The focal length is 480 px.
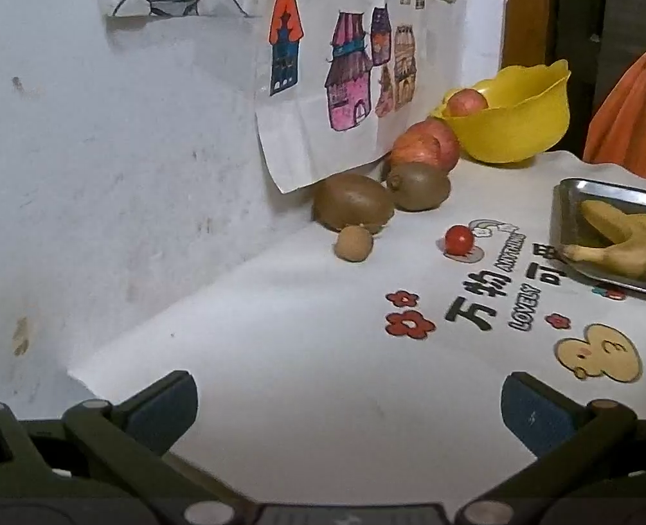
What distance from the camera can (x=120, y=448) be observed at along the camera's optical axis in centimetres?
8.0

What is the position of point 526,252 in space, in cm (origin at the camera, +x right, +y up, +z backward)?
(17.6, 0.9, -38.9)

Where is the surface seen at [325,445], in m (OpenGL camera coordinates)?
(0.001, -0.081, -0.201)

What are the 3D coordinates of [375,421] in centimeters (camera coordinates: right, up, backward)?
(2.4, -7.5, -21.6)

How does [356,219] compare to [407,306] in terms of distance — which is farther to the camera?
[356,219]

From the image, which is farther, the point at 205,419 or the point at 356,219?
the point at 356,219

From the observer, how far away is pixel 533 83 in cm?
65.6

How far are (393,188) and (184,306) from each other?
0.797 feet

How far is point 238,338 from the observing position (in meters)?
0.266

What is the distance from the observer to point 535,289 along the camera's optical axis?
0.332 meters

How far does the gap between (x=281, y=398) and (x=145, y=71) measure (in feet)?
0.611

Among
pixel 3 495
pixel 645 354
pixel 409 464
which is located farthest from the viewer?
pixel 645 354

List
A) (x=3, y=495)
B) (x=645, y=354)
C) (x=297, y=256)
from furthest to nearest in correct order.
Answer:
(x=297, y=256) > (x=645, y=354) > (x=3, y=495)

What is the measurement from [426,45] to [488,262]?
1.172ft

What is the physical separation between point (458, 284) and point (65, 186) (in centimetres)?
26.4

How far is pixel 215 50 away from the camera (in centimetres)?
27.2

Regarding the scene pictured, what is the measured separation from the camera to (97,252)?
23.7 centimetres

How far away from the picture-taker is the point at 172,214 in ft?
0.924

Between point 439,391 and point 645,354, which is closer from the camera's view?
point 439,391

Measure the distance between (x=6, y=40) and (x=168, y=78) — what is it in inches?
4.14

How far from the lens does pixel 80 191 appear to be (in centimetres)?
21.8

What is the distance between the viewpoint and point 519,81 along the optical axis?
0.673 m

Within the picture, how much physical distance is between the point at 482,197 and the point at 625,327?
263mm
